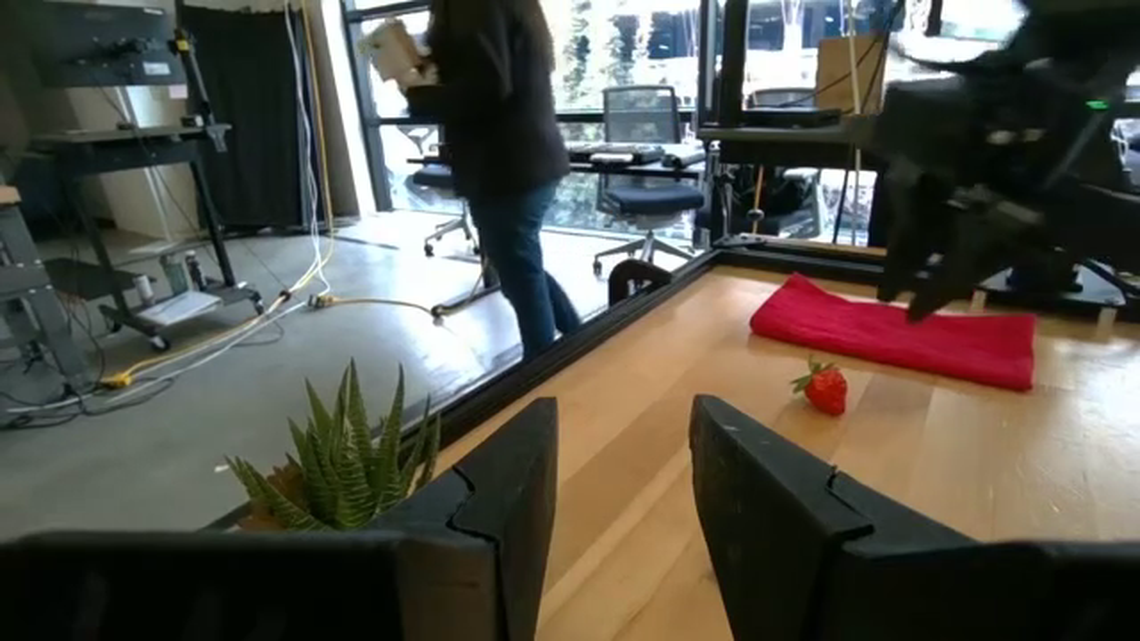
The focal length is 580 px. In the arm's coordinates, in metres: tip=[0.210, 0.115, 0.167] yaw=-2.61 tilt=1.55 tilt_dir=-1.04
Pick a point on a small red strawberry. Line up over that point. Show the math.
Small red strawberry: at (822, 385)
Spot straight below the gripper: below the image
Error right in the image: about 0.180 m
Error up in the image: about 0.313 m
Image right, in the arm's axes = (cos(yaw), sin(yaw)) = (cos(-2.61), sin(-2.61)) = (-0.862, -0.507)
Image up, in the arm's axes = (-sin(yaw), cos(yaw)) = (0.507, -0.862)
Move = error right * image right + error up * image up = 0.180 * (-0.862, -0.507) + 0.313 * (0.507, -0.862) = (0.004, -0.361) m
Target = tip + move = (0.210, 0.115) + (0.004, -0.361) = (0.214, -0.246) m
Distance to move = sqrt(0.004^2 + (-0.361)^2) = 0.361 m
Already lined up (within 0.02 m)? 0.361 >= 0.02, so no
